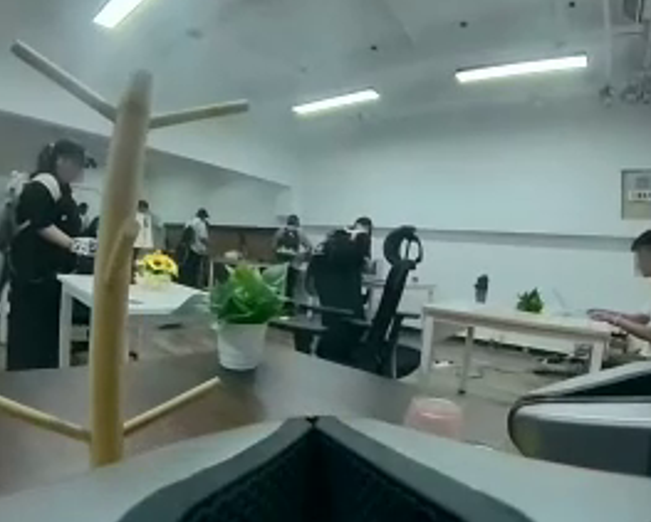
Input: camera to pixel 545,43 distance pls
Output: 3.27 metres.
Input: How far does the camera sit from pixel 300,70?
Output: The camera is 4.49 metres from pixel 300,70.
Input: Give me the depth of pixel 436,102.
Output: I'd say 4.83 metres.
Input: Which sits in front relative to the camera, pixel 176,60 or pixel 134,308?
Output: It's pixel 134,308.
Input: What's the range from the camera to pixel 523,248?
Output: 4.43 metres.
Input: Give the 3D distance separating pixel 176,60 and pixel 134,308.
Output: 4.42 metres
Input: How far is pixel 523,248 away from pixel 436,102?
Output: About 2.28 metres, straight-line.
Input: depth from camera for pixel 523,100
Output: It's about 4.34 metres away.
